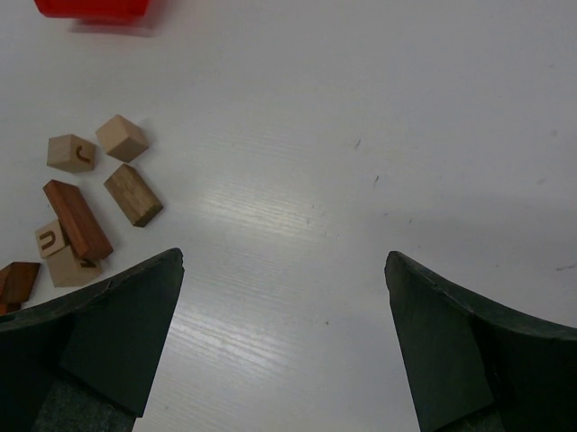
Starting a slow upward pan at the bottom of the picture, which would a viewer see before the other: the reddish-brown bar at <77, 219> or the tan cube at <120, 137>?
The reddish-brown bar
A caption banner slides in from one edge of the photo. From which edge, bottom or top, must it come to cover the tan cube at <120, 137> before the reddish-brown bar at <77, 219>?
Top
